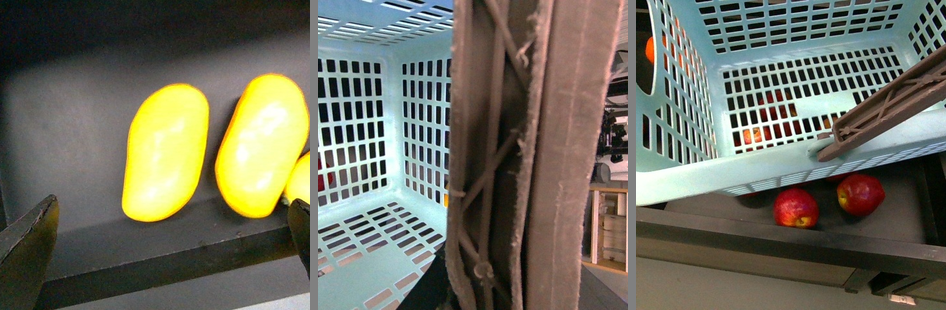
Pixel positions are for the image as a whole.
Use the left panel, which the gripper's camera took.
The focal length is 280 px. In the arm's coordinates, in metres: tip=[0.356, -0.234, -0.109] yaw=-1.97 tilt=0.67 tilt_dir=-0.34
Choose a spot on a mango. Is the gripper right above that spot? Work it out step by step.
Mango: at (167, 151)
Spot straight below the gripper: (166, 197)
Error right in the image ≈ 0.001 m
Error up in the image ≈ 0.030 m
Image right, in the arm's axes = (cos(yaw), sin(yaw)) = (cos(-1.97), sin(-1.97)) = (-0.389, -0.921)
Image up, in the arm's axes = (-sin(yaw), cos(yaw)) = (0.921, -0.389)
Move = error right * image right + error up * image up = 0.001 * (-0.389, -0.921) + 0.030 * (0.921, -0.389) = (0.027, -0.013) m
New position = tip + move = (0.356, -0.234) + (0.027, -0.013) = (0.383, -0.247) m
Length of the move = sqrt(0.027^2 + (-0.013)^2) = 0.030 m
Lined up (within 0.02 m)? 0.030 >= 0.02, so no
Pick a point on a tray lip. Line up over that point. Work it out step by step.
Tray lip: at (207, 250)
Spot straight below the gripper: (166, 197)
Error right in the image ≈ 0.030 m
Error up in the image ≈ -0.037 m
Image right, in the arm's axes = (cos(yaw), sin(yaw)) = (cos(-1.97), sin(-1.97)) = (-0.389, -0.921)
Image up, in the arm's axes = (-sin(yaw), cos(yaw)) = (0.921, -0.389)
Move = error right * image right + error up * image up = 0.030 * (-0.389, -0.921) + (-0.037) * (0.921, -0.389) = (-0.046, -0.013) m
New position = tip + move = (0.356, -0.234) + (-0.046, -0.013) = (0.310, -0.247) m
Length of the move = sqrt((-0.046)^2 + (-0.013)^2) = 0.048 m
Lined up before the move (within 0.02 m)? 0.048 >= 0.02, so no
